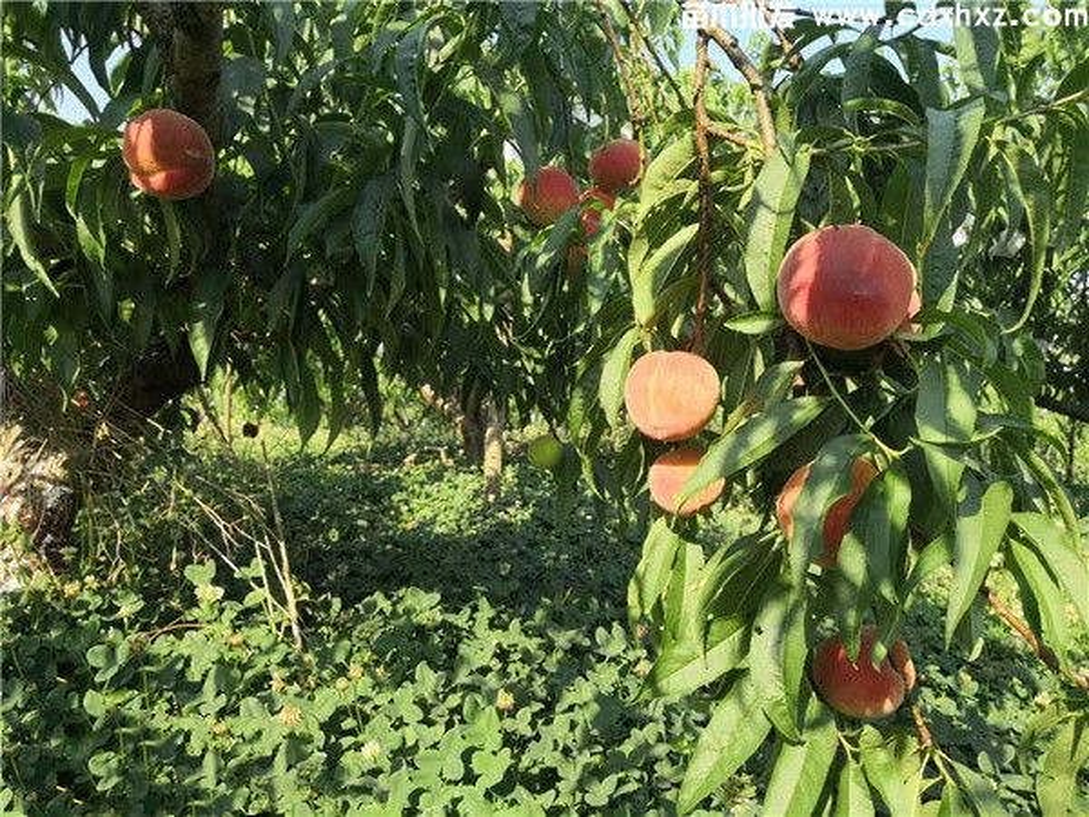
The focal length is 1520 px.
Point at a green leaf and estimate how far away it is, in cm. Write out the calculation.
Location: (872, 552)
Edge pixels: (848, 654), (897, 463)
Apparent size = √((897 − 848)² + (654 − 463)²) = 197 px
Real size ≈ 11.0 cm
Depth = focal length × real size / apparent size = 1520 × 11.0 / 197 = 84.9 cm
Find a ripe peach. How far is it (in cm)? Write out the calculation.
Location: (844, 287)
Edge pixels: (777, 287), (913, 285)
Apparent size = √((913 − 777)² + (287 − 285)²) = 136 px
Real size ≈ 8.2 cm
Depth = focal length × real size / apparent size = 1520 × 8.2 / 136 = 91.6 cm
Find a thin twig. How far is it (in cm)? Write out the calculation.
Location: (703, 187)
Edge pixels: (699, 351), (703, 35)
Apparent size = √((703 − 699)² + (351 − 35)²) = 316 px
Real size ≈ 20.7 cm
Depth = focal length × real size / apparent size = 1520 × 20.7 / 316 = 99.6 cm
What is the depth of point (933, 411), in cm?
86.0
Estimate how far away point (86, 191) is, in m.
1.509
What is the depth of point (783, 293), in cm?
94.4
